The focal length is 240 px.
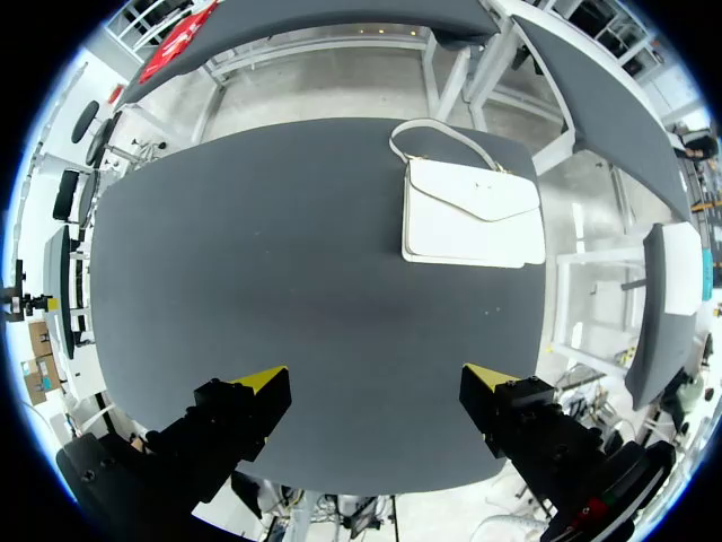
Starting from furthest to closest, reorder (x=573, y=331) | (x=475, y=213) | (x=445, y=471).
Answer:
(x=573, y=331) > (x=445, y=471) > (x=475, y=213)

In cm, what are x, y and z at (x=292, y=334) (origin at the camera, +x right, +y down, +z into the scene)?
(-11.9, 8.0, 32.9)

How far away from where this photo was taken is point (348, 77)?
1076 mm

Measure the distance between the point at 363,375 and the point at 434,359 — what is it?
0.349 ft

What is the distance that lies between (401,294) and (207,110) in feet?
5.96

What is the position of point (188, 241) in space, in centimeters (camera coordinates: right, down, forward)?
(-33.0, -6.9, 32.8)

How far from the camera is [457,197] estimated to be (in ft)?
0.87

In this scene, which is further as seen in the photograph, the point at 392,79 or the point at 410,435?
the point at 392,79

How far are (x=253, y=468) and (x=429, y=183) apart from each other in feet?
1.95

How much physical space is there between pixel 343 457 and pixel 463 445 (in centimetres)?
21.2

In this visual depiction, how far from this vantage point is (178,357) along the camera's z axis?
328mm

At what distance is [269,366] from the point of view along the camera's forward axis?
328mm

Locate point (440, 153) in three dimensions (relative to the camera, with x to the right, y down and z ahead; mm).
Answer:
(105, -201, 331)

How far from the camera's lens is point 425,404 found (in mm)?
329

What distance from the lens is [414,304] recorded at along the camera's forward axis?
0.33 meters

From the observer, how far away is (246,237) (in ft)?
1.08

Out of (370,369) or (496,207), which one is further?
(370,369)

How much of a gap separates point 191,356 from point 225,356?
8.9 cm

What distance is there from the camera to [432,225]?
0.868 ft

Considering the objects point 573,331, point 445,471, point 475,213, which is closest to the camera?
point 475,213

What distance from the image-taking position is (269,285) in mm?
329

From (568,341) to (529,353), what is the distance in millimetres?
1082

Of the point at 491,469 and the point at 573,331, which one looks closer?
the point at 491,469
